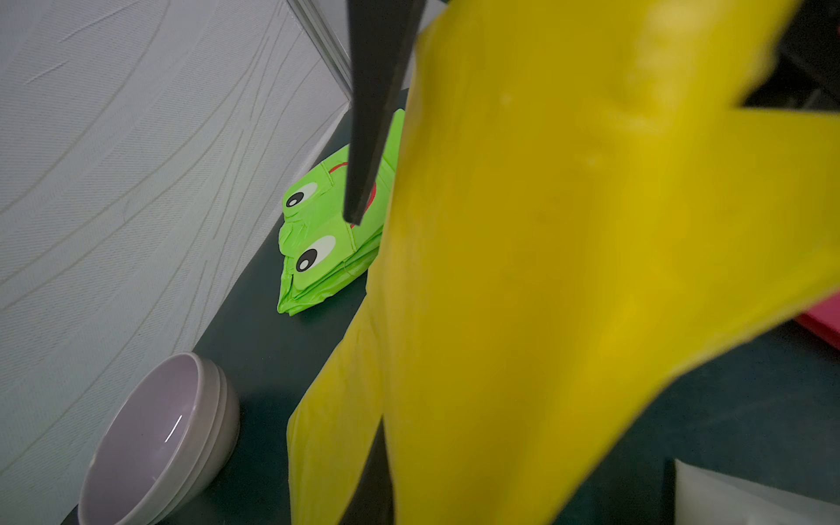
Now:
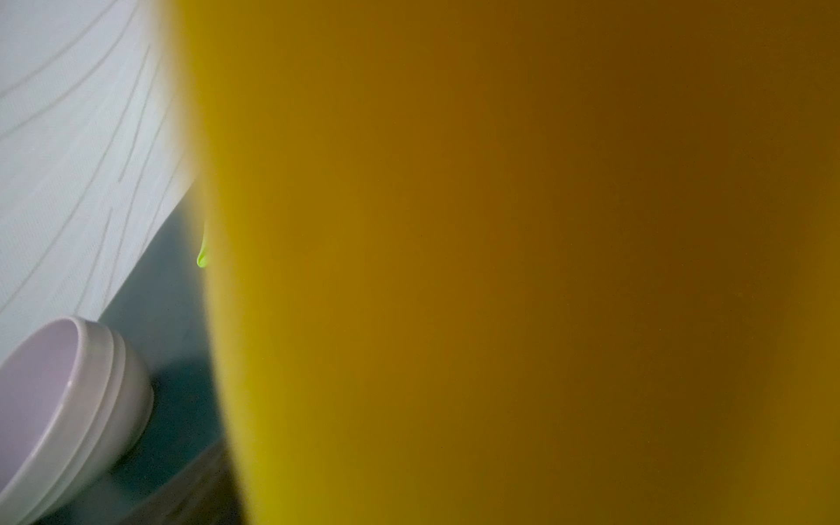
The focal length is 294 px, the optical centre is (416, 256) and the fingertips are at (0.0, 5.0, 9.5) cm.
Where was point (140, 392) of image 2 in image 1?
[233, 418]
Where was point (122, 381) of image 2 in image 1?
[224, 409]
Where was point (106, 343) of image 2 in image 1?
[215, 376]
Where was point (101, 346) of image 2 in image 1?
[212, 379]
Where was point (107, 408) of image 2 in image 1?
[214, 431]
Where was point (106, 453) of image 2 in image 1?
[207, 474]
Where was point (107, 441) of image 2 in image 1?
[212, 460]
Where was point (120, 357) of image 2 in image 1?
[223, 389]
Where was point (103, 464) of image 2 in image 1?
[203, 483]
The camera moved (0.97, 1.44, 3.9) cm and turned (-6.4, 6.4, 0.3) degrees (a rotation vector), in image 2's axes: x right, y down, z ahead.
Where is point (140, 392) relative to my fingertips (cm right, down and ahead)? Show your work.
In image 1: (233, 418)
Lens distortion: small
Without the rotation = (233, 418) rotated by (6.4, -6.4, -0.3) degrees = (197, 389)
Shift in x = 197 - 140 = 57 px
Pixels from centre = 197 - 416 = -219 px
Depth = (focal length * move right - pixels from centre * move ahead) / shift = (294 * 0.97 - (-219) * 3.9) / 57 = (285.18 - (-854.1)) / 57 = 1139.28 / 57 = 20.0 cm
Right of the camera: about -18.9 cm
Down from the camera: about 8.7 cm
Offset = (right, down, depth) - fingertips = (-18.9, 8.7, 20.0) - (0.0, 5.0, 9.5) = (-18.9, 3.7, 10.5) cm
Between the fingers? no
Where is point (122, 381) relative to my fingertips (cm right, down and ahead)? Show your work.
In image 1: (224, 409)
Lens distortion: small
Without the rotation = (224, 409) rotated by (6.4, -6.4, -0.3) degrees = (186, 381)
Shift in x = 186 - 122 = 64 px
Pixels from centre = 186 - 416 = -230 px
Depth = (focal length * move right - pixels from centre * move ahead) / shift = (294 * 0.97 - (-230) * 3.9) / 64 = (285.18 - (-897)) / 64 = 1182.18 / 64 = 18.5 cm
Right of the camera: about -18.6 cm
Down from the camera: about 7.4 cm
Offset = (right, down, depth) - fingertips = (-18.6, 7.4, 18.5) - (0.0, 5.0, 9.5) = (-18.6, 2.4, 9.0) cm
Between the fingers? no
